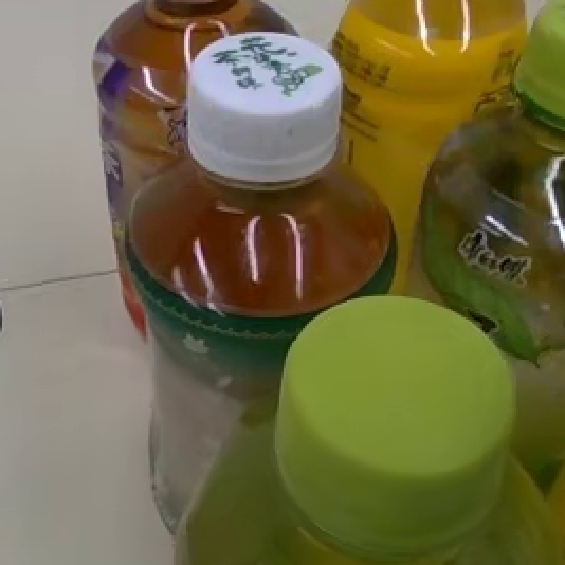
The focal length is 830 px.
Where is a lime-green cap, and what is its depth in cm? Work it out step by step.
Pixel: (396, 388)
Opposite edges: (376, 551), (412, 299)
Apparent span = √((412 − 376)² + (551 − 299)²) = 255 px
Physical span ≈ 3.5 cm
Distance = focal length × physical span ÷ apparent span = 830 × 3.5 ÷ 255 = 11.4 cm
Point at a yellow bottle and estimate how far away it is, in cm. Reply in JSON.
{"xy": [430, 39], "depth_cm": 23.0}
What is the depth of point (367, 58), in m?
0.24
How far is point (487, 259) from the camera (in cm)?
18.4
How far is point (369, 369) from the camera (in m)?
0.11
